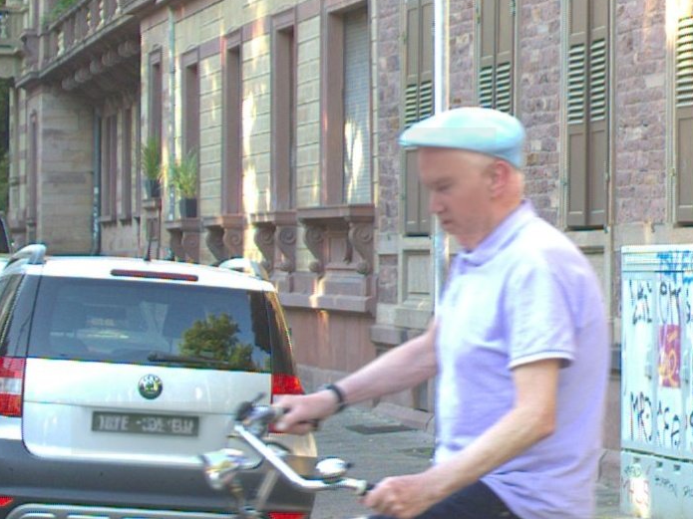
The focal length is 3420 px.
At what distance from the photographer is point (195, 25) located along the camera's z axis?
148ft

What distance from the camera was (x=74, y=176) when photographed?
64.5 metres

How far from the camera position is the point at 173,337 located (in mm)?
16269

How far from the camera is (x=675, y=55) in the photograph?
22292mm

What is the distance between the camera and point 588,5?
2469 cm

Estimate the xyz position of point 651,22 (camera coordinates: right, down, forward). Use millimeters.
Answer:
(2041, -1583, 22848)

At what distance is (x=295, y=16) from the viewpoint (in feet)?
122

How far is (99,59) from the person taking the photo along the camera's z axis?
5991 centimetres

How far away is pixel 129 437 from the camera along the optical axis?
1633 centimetres

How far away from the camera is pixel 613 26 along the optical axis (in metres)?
23.8
